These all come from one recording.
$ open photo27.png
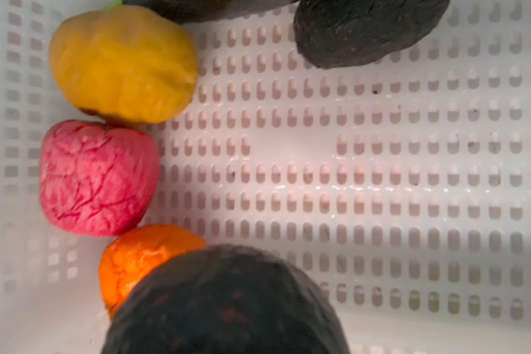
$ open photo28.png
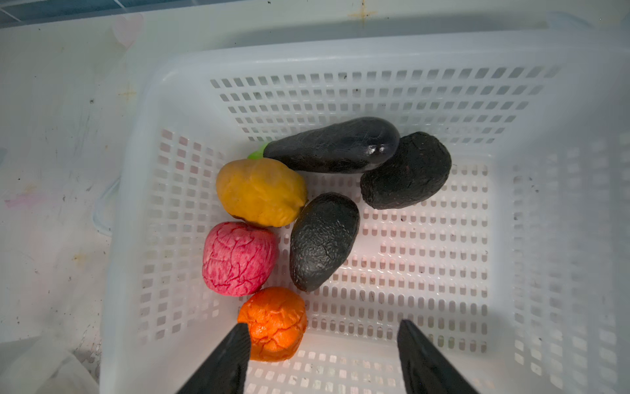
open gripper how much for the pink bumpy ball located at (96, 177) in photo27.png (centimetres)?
6.4 cm
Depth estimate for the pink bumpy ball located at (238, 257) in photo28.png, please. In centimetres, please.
18.8 cm
